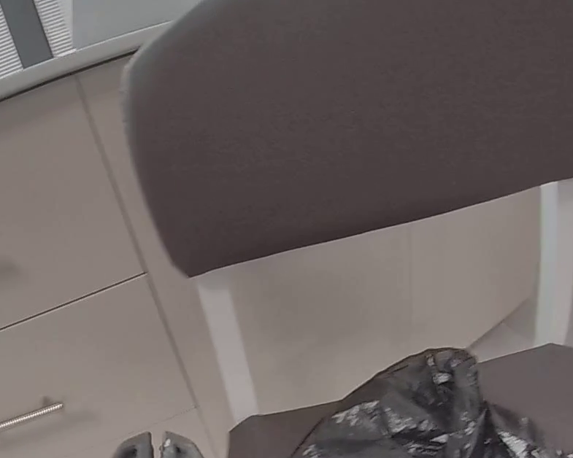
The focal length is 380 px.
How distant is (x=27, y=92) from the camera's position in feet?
0.903

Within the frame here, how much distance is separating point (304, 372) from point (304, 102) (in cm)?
42.6

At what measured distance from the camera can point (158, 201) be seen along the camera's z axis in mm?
260

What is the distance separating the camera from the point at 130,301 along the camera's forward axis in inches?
15.20

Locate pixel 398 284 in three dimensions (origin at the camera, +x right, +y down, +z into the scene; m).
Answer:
(0.178, 0.085, 0.608)

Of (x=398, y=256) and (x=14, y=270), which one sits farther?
(x=398, y=256)

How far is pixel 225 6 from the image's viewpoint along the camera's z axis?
9.09 inches

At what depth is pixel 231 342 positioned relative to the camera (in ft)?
1.098

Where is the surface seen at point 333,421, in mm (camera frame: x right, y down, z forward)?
(45, 151, 292)

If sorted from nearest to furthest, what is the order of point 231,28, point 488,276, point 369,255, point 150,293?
point 231,28
point 150,293
point 369,255
point 488,276

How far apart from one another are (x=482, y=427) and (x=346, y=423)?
102mm

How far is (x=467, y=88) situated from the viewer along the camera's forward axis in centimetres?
26.6

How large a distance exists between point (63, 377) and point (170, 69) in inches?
14.26

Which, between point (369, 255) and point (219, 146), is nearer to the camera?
point (219, 146)

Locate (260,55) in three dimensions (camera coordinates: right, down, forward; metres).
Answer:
(-0.012, -0.114, 0.241)

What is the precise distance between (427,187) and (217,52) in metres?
0.177

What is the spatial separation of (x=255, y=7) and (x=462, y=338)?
0.743 m

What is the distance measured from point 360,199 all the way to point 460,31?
5.51 inches

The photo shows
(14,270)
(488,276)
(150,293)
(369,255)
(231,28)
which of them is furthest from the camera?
(488,276)

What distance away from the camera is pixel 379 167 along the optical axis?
27.6 centimetres

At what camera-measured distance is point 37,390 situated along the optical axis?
0.354 m

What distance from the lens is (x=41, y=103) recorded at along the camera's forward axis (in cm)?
28.5
